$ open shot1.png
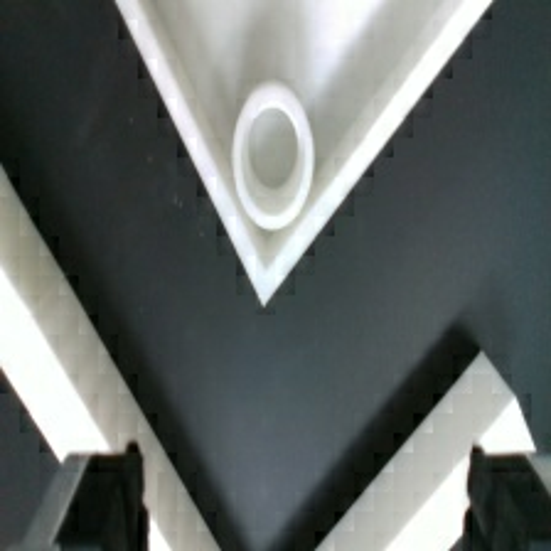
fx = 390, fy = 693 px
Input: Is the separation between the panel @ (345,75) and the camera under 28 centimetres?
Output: yep
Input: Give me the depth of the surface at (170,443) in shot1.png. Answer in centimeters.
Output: 20.3 centimetres
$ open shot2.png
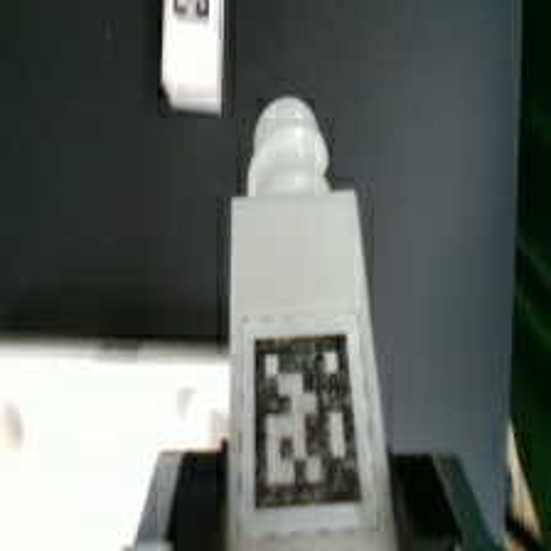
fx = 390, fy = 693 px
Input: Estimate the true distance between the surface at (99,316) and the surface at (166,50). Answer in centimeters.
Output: 9.7 centimetres
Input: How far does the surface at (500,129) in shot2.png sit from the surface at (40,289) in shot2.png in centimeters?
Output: 29.4 centimetres
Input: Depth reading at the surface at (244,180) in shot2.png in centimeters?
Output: 24.4 centimetres
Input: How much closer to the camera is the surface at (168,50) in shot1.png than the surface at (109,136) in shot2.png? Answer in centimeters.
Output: 8.0 centimetres
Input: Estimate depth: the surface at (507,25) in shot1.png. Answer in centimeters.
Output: 17.7 centimetres
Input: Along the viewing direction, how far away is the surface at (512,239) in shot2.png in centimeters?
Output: 25.5 centimetres
